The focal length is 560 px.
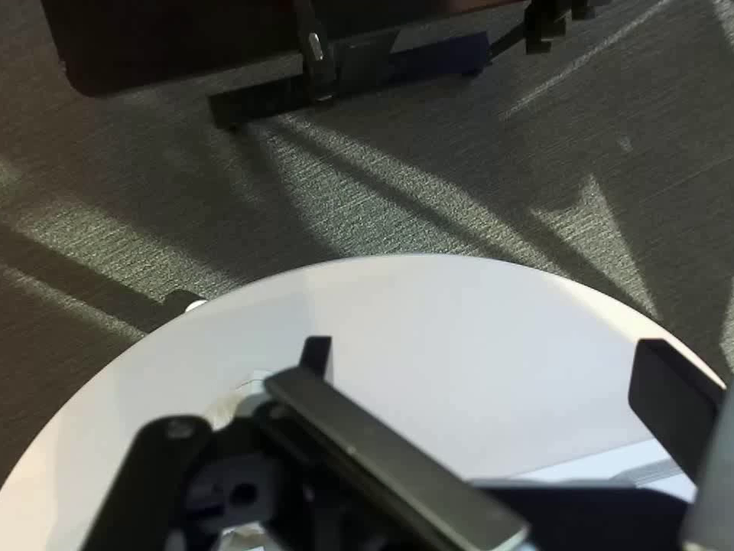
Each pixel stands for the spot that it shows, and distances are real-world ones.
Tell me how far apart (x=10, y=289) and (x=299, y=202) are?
60.8 centimetres

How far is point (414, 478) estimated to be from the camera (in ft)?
0.276

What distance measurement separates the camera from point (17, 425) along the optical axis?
118.8 centimetres

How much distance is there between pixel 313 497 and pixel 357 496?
1.3cm

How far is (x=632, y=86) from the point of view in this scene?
1.163 m

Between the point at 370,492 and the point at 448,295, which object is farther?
the point at 448,295

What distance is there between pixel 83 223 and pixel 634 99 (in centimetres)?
116.1

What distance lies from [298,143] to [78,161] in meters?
0.434

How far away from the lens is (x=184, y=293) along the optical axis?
3.834 ft

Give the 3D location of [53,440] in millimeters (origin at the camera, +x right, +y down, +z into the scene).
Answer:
(-219, 116, 397)

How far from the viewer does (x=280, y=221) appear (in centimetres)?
116.4

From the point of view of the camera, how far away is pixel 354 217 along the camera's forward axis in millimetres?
1173

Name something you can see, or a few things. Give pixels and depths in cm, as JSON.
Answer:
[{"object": "round white table", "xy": [422, 306], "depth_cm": 41.2}]

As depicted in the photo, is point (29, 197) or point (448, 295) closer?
point (448, 295)

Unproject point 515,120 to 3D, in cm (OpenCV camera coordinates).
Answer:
(30.9, -32.2, 116.1)

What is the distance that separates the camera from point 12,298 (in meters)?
1.152

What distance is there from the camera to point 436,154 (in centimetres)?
116.2

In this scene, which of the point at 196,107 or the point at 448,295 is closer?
the point at 448,295
